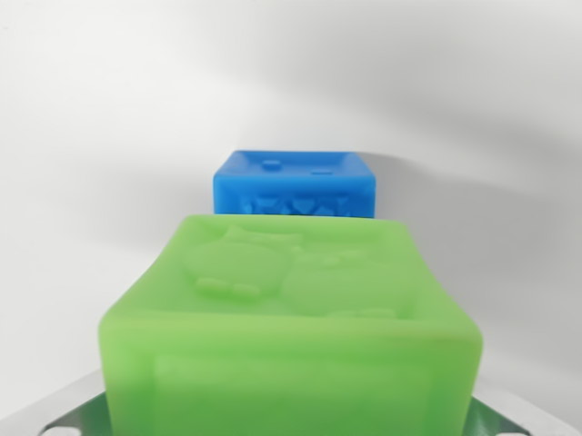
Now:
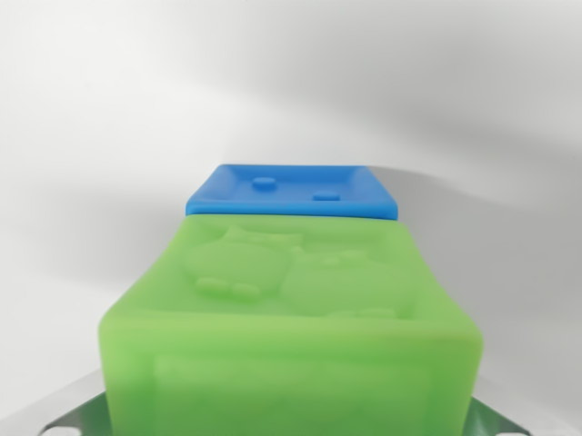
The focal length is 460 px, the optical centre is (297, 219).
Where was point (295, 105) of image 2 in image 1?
[296, 102]
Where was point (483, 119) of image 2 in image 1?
[450, 113]
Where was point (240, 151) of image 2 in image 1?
[251, 139]
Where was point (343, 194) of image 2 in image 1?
[334, 171]
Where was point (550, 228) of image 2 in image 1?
[508, 203]
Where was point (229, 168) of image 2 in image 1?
[242, 153]
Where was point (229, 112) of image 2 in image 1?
[243, 107]
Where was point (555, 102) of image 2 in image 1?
[509, 98]
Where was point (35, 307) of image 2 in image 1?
[79, 271]
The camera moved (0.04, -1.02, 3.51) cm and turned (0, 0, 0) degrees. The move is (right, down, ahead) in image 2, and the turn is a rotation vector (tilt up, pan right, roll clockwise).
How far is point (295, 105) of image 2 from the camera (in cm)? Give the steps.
In image 1: (296, 102)
Lens distortion: small
Without the rotation = (296, 102) rotated by (0, 0, 0) degrees = (296, 102)
Shift in y = 102 - 105 = -3 px, too small to triangulate
Depth by eye ~ 15.8 cm
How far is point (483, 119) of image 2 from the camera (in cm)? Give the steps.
In image 1: (450, 113)
Lens distortion: small
Without the rotation = (450, 113) rotated by (0, 0, 0) degrees = (450, 113)
Shift in x = 450 - 483 = -33 px
Pixels from centre = 450 - 297 = 153 px
Depth = (focal length * move right - pixels from centre * move ahead) / shift = (460 * 0.04 - 153 * 3.51) / (-33) = (18.4 - 537.03) / (-33) = -518.63 / (-33) = 15.7 cm
